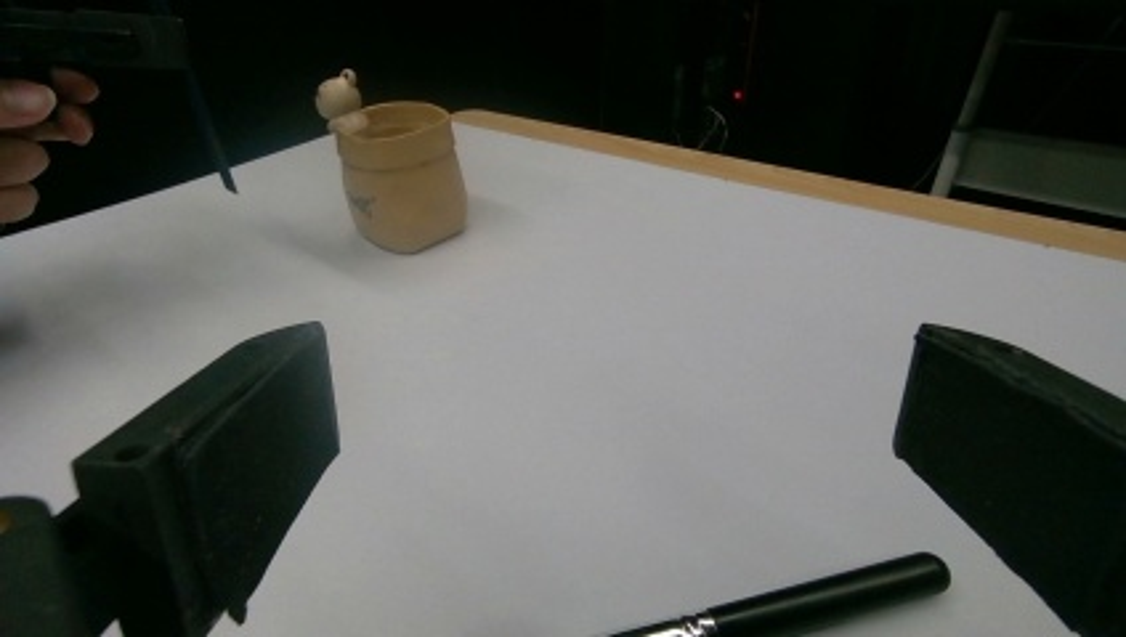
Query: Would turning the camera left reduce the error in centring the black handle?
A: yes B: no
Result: B
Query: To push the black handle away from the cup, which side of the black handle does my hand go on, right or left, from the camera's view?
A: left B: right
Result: A
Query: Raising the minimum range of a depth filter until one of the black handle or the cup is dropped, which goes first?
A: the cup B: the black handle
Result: B
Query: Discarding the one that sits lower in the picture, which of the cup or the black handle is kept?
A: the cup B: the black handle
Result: A
